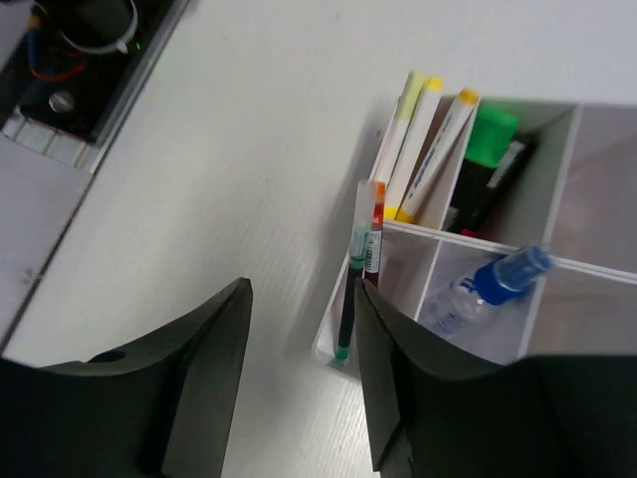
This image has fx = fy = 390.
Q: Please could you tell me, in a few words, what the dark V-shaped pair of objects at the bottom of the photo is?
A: The gripper's black fingers
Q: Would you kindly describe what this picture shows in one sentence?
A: Two black gripper fingers are positioned over a pale surface, next to a white divided tray holding several pens and markers and a clear item with a blue top.
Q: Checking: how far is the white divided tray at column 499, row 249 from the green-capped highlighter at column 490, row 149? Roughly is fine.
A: Roughly 7 cm in a straight line.
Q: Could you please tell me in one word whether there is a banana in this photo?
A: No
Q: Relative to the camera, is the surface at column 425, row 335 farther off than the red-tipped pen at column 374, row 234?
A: no
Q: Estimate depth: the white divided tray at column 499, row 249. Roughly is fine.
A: Its depth is about 21 cm.
